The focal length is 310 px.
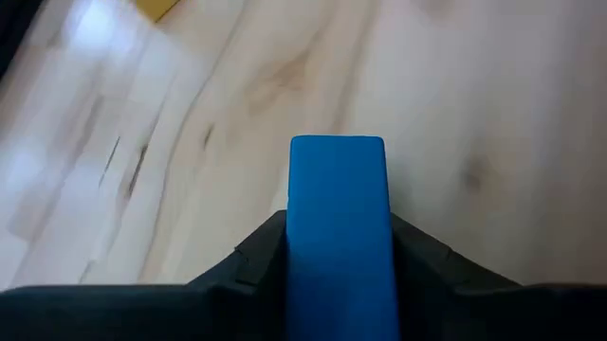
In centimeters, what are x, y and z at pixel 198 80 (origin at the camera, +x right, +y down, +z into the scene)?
(-5.7, -4.9, 16.1)

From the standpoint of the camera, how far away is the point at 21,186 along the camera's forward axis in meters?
0.178

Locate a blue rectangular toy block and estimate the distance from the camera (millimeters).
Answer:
(339, 227), 79 millimeters

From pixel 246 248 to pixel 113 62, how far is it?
0.563 feet

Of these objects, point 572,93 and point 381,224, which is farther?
point 572,93

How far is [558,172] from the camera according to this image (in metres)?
0.104

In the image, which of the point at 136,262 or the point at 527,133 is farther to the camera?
the point at 136,262

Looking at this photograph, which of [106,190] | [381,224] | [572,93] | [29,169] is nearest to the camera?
[381,224]

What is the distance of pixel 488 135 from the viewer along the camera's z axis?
0.114m

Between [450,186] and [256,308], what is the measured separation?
87 mm

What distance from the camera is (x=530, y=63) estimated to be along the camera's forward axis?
11.6cm

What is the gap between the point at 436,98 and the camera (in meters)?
0.123

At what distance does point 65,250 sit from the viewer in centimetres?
15.6

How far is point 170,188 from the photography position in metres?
0.148

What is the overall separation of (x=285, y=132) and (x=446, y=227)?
0.250 feet

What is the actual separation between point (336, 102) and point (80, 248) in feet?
0.481

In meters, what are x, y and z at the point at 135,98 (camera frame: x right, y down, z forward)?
(-0.096, -0.042, 0.171)

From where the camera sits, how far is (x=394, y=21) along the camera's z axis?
0.451 ft
